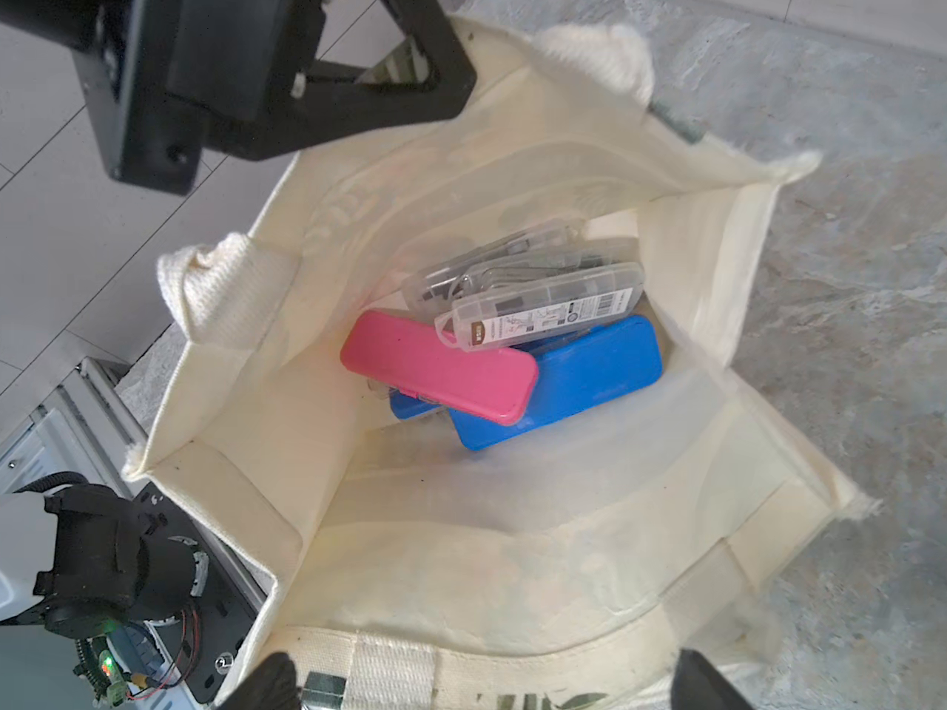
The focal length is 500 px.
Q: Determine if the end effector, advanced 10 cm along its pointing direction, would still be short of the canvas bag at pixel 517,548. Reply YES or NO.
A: YES
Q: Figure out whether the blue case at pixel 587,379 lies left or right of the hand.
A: right
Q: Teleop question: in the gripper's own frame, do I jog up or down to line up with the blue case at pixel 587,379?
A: down
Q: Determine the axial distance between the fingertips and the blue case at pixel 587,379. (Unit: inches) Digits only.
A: 7.6
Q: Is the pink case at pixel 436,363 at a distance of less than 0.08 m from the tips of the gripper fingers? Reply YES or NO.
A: NO
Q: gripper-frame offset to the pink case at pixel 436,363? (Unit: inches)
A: 1.0 to the left, 1.0 down and 7.5 forward
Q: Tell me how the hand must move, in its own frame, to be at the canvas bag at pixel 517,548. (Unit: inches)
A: 0.8 to the right, 4.3 down and 5.7 forward
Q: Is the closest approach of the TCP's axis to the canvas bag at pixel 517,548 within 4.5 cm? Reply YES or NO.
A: NO
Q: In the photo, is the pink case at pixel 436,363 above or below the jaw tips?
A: above
